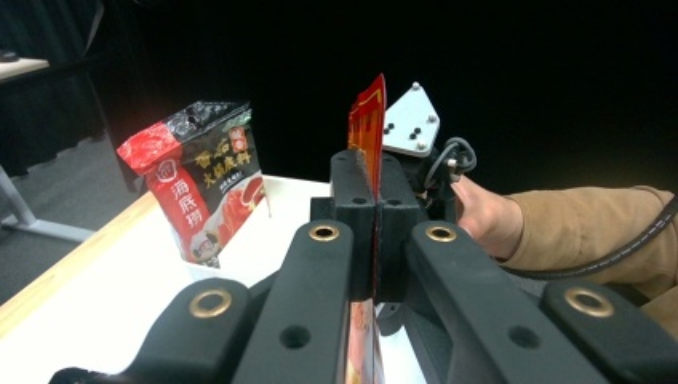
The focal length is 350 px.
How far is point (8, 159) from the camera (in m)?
1.89
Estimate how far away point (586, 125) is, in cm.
71.6
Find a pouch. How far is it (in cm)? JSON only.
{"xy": [199, 180], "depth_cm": 39.2}
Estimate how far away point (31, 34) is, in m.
1.82
